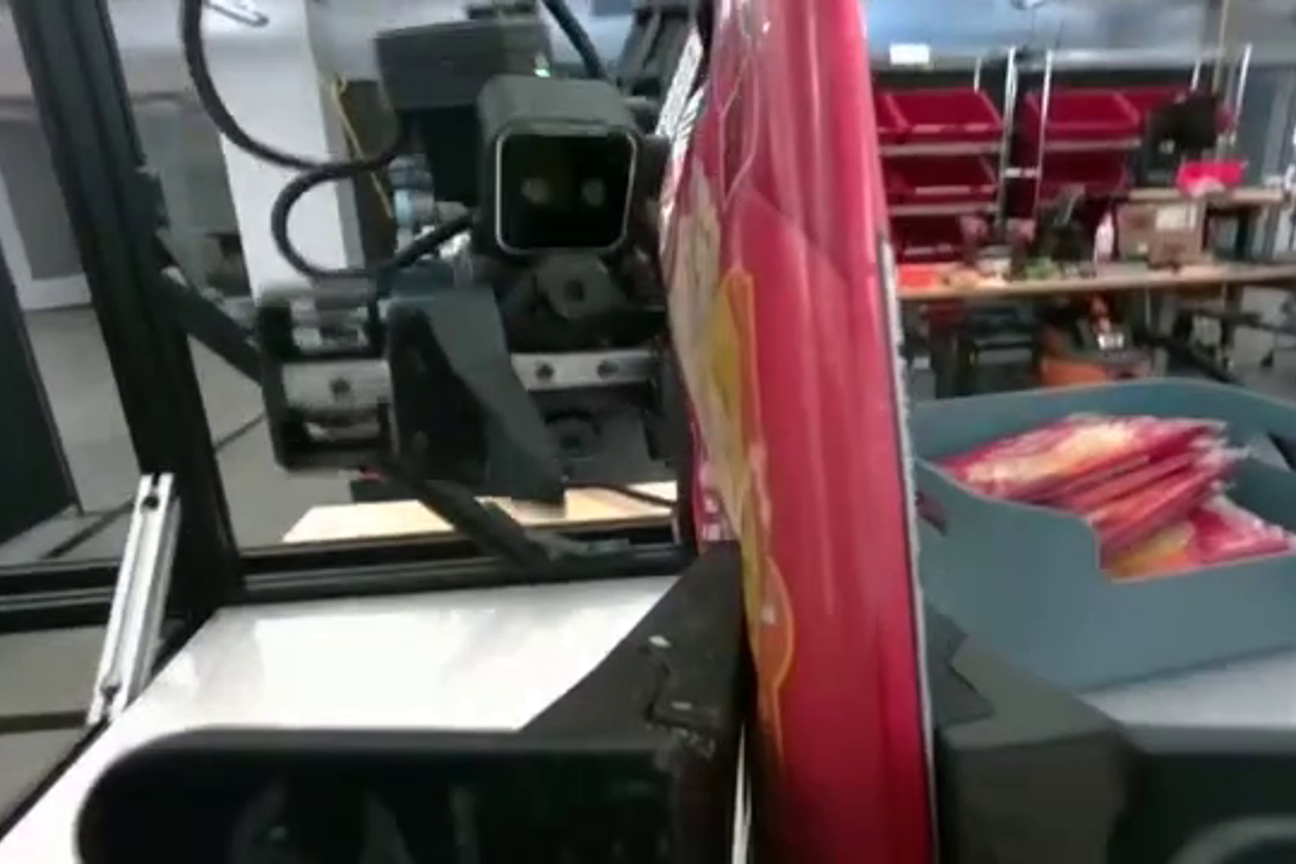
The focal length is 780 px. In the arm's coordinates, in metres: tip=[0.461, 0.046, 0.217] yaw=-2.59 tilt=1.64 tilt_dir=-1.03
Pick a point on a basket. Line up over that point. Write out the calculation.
Basket: at (1165, 589)
Where the gripper would land: below the image
Error right in the image ≈ 0.219 m
Error up in the image ≈ 0.251 m
Image right, in the arm's axes = (cos(yaw), sin(yaw)) = (cos(-2.59), sin(-2.59)) = (-0.852, -0.524)
Image up, in the arm's axes = (-sin(yaw), cos(yaw)) = (0.524, -0.852)
Move = error right × image right + error up × image up = 0.219 × (-0.852, -0.524) + 0.251 × (0.524, -0.852) = (-0.055, -0.329) m
Goal = tip + move = (0.461, 0.046) + (-0.055, -0.329) = (0.406, -0.283) m
Length of the move = √((-0.055)² + (-0.329)²) = 0.334 m
Lined up already (within 0.02 m)? 0.334 ≥ 0.02, so no
